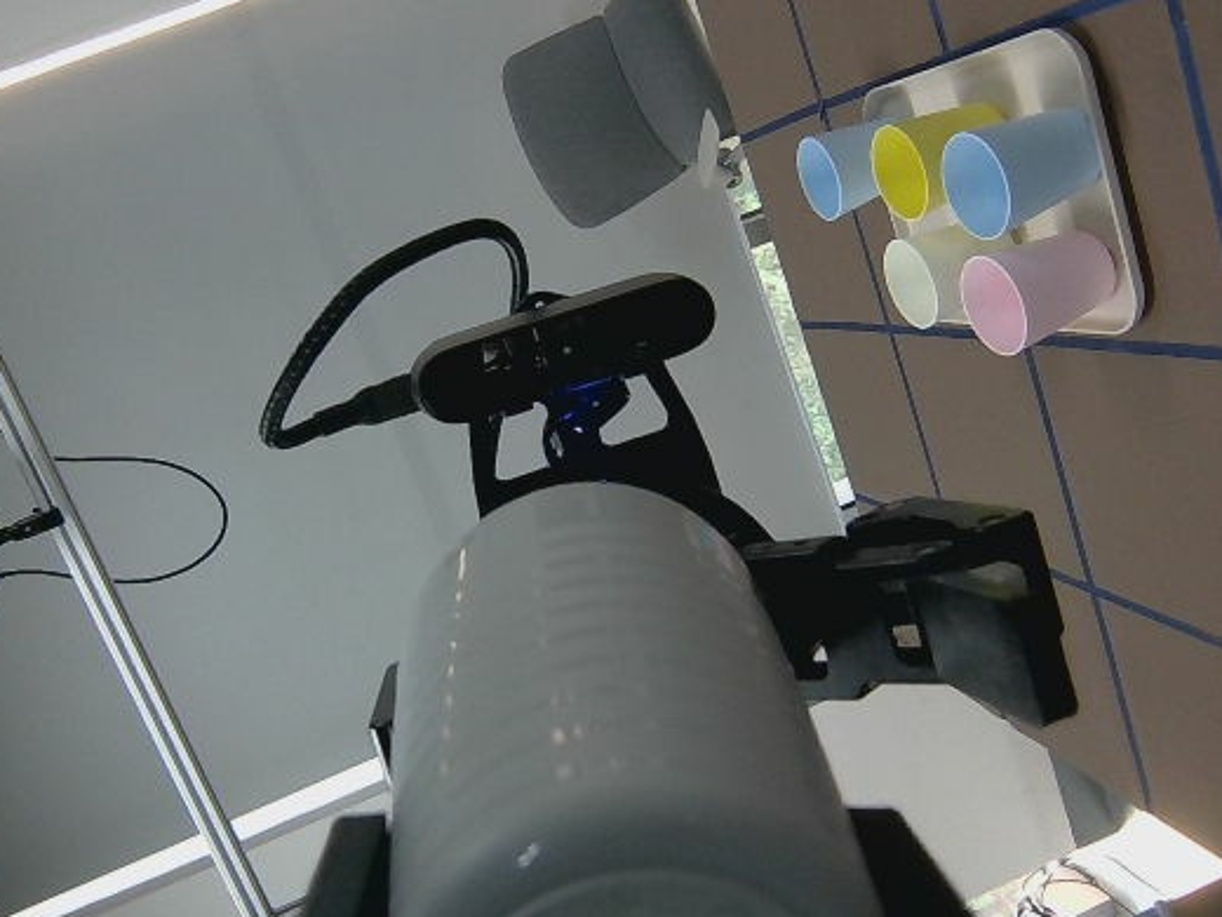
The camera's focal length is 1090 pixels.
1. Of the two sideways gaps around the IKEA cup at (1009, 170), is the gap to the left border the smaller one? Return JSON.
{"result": "no"}
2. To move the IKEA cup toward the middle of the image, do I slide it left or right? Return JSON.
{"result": "left"}
